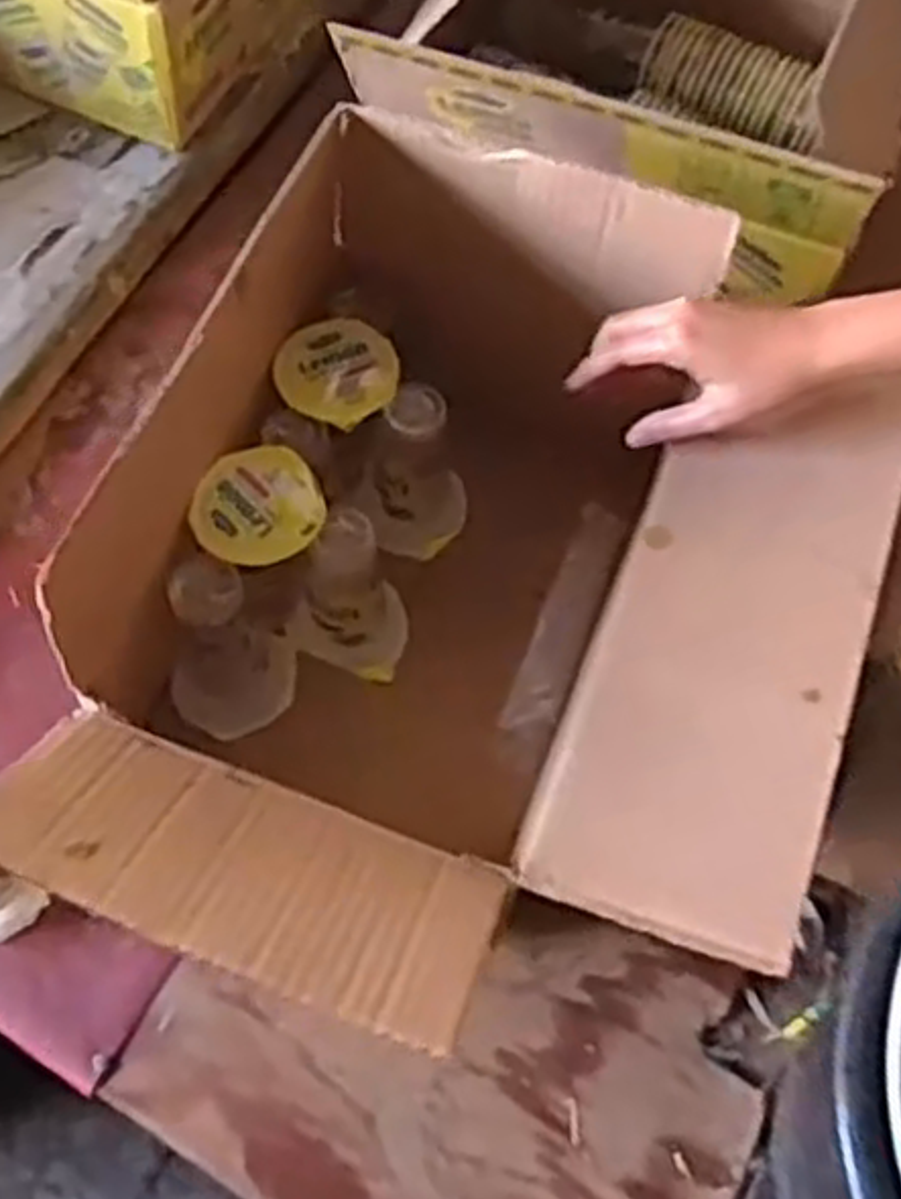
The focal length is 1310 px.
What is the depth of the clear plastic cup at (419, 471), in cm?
82.4
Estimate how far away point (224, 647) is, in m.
0.73
